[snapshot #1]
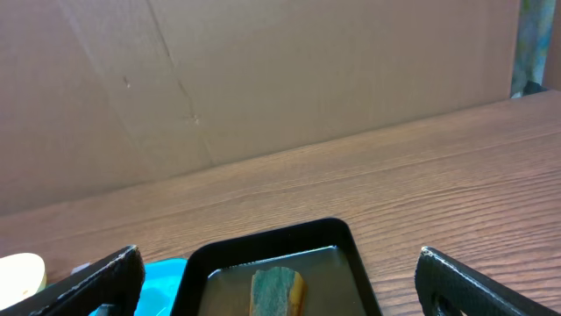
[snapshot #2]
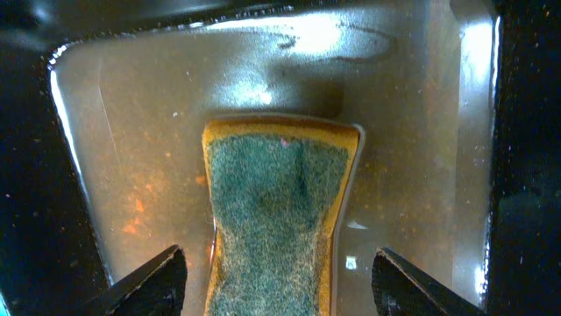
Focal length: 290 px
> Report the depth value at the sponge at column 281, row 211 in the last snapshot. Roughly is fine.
Roughly 4 in
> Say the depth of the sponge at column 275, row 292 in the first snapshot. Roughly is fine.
Roughly 11 in
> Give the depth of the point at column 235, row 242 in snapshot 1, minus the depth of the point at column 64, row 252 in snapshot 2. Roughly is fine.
9 in
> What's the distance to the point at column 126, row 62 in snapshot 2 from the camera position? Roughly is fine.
Roughly 4 in
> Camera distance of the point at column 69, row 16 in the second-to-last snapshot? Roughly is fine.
Roughly 20 in
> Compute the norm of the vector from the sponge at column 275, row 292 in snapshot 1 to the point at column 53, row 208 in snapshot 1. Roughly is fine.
Roughly 26 in
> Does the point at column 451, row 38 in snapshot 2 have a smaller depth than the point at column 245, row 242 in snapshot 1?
Yes
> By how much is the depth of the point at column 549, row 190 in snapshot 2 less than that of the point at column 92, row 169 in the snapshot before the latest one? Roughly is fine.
22 in
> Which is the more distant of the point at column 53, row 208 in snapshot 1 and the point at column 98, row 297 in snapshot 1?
The point at column 53, row 208 in snapshot 1
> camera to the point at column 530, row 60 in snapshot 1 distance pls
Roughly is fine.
Roughly 23 in
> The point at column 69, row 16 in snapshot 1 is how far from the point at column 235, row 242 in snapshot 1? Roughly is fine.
Roughly 20 in
